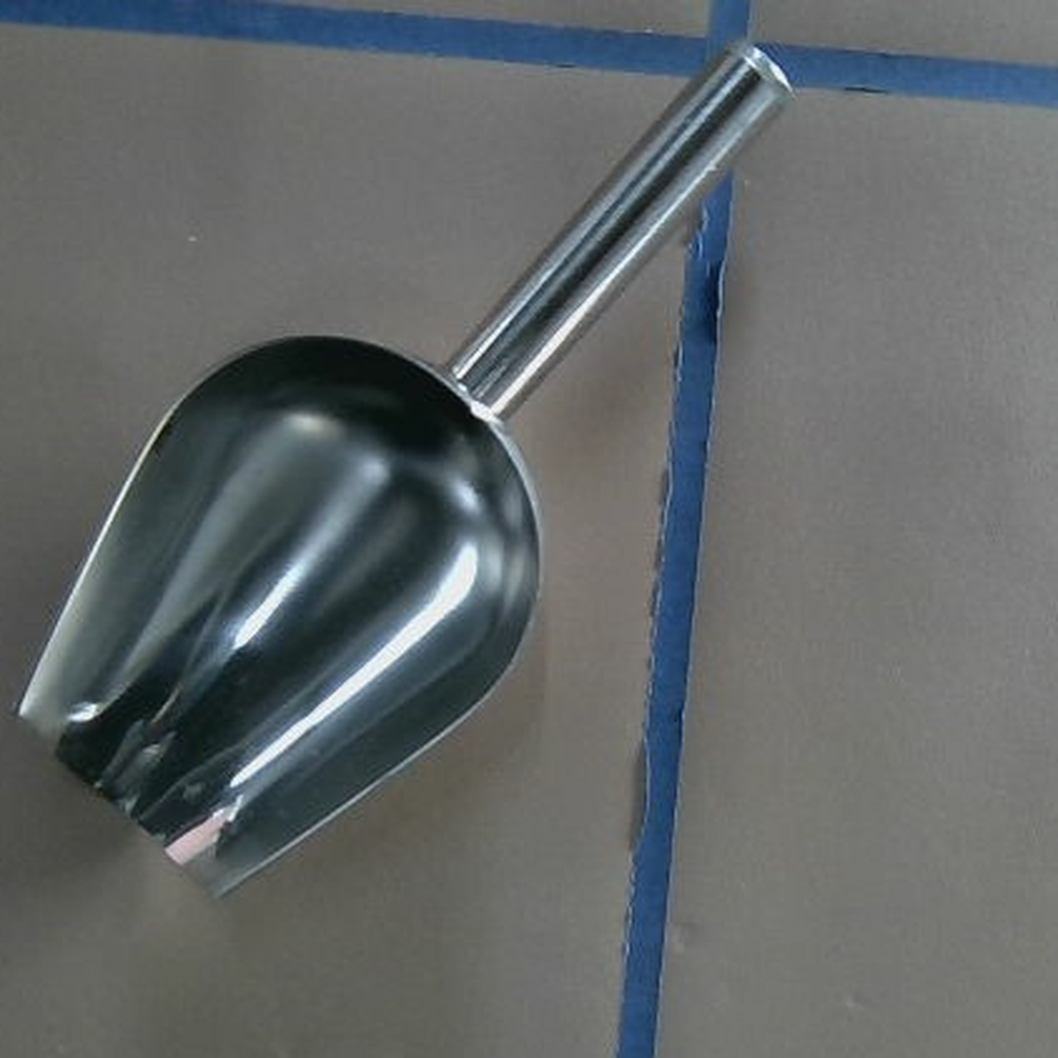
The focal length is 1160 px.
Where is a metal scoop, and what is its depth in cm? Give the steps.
Location: (307, 590)
Edge pixels: (113, 799), (763, 55)
Size in the image = √((763 − 113)² + (799 − 55)²) = 988 px
True size ≈ 23.4 cm
Distance = focal length × true size / size in the image = 1160 × 23.4 / 988 = 27.5 cm
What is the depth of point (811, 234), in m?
0.298
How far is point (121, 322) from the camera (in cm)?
30.1
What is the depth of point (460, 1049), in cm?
31.1
